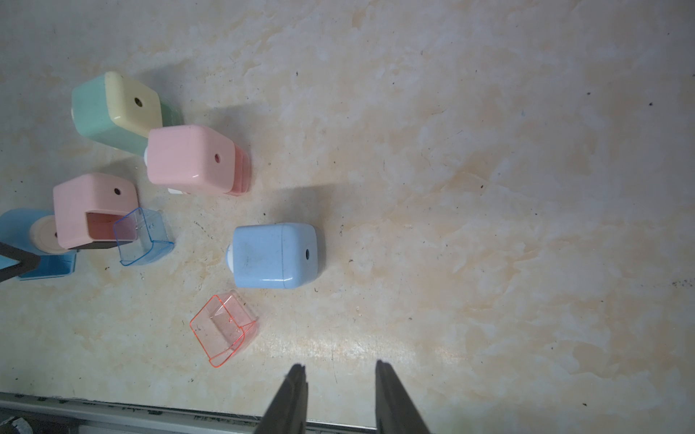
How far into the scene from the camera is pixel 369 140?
0.881ft

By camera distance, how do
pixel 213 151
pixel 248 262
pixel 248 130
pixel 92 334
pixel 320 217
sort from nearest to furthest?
pixel 248 262 < pixel 213 151 < pixel 320 217 < pixel 248 130 < pixel 92 334

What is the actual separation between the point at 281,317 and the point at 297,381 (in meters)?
0.22

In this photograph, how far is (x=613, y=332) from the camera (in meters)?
0.22

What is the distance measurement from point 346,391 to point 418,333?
0.333 ft

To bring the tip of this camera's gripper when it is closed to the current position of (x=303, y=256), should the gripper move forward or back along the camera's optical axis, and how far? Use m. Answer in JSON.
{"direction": "forward", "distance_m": 0.115}

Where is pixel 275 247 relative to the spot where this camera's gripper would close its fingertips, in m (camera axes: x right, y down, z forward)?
(-0.057, -0.037, 0.110)

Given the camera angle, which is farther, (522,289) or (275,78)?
(275,78)

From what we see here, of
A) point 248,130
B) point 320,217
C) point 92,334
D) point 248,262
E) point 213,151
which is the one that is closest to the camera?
point 248,262

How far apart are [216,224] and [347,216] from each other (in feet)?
0.55

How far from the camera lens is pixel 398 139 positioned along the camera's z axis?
0.860ft

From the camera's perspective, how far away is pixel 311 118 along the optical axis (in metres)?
0.28

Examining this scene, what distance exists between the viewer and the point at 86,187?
27.9 centimetres

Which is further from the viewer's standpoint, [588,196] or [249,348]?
[249,348]

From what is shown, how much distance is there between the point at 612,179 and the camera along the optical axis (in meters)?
0.22

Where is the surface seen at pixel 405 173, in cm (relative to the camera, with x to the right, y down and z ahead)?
(6.7, -5.7, 26.0)

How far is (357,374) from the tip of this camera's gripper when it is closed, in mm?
199

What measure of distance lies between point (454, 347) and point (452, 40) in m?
0.29

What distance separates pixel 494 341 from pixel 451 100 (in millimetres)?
231

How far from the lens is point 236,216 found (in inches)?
11.80

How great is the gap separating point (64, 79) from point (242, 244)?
1.374ft

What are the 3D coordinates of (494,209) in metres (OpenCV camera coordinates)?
(0.151, -0.019, 0.242)

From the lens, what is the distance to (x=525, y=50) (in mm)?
239

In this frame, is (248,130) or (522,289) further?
(248,130)

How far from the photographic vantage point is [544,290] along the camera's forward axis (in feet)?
0.76

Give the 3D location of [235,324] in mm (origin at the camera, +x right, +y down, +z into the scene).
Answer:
(-130, 107, 296)

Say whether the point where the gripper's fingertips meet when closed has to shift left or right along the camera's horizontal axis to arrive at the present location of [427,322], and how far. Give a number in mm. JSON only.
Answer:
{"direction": "right", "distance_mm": 88}
